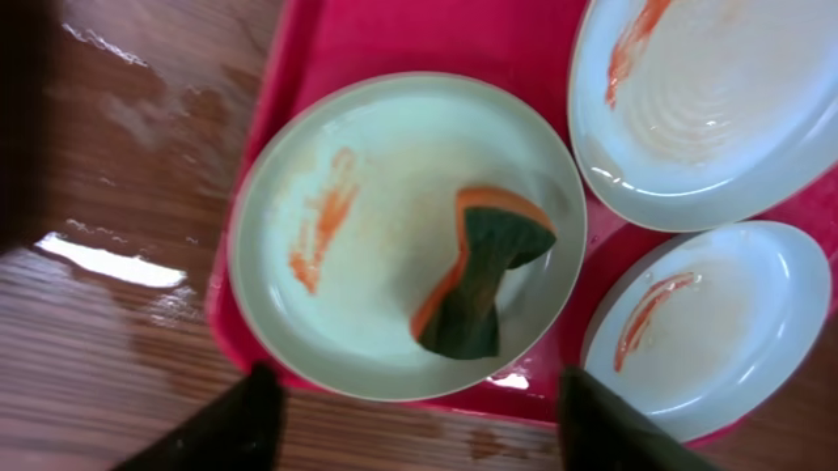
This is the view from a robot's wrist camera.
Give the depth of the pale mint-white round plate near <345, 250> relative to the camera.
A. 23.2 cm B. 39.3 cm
A. 23.2 cm
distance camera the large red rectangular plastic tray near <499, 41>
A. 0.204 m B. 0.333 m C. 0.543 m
A. 0.204 m
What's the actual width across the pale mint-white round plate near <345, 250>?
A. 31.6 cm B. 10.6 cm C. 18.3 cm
C. 18.3 cm
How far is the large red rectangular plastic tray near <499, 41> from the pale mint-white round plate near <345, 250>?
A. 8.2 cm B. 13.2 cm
B. 13.2 cm
